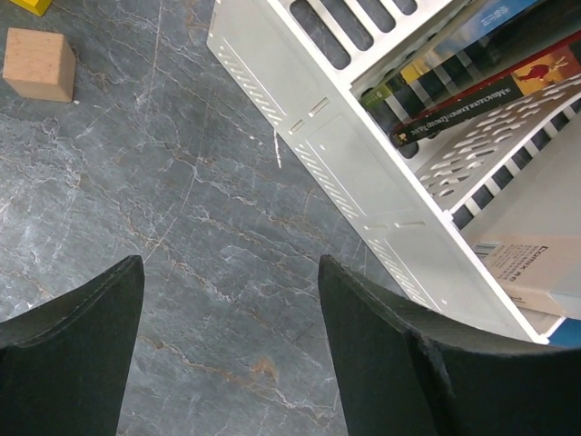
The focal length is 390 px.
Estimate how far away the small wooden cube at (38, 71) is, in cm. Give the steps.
Real size ≈ 3.9 cm
Opposite edges: (35, 98), (44, 32)
Size in the image = √((44 - 35)² + (98 - 32)²) = 67 px
Depth = focal length × real size / size in the image = 390 × 3.9 / 67 = 22.7 cm
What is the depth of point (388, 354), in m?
0.083
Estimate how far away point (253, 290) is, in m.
0.260
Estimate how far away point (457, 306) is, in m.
0.229
